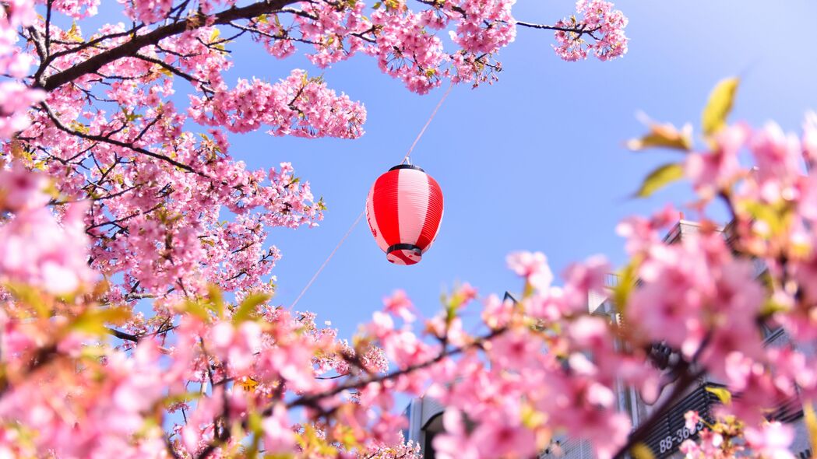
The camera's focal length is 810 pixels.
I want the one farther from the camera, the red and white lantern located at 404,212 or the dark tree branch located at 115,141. the red and white lantern
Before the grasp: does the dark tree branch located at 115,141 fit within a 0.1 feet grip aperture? yes
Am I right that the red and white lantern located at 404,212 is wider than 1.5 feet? no
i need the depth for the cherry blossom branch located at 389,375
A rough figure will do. 4 feet
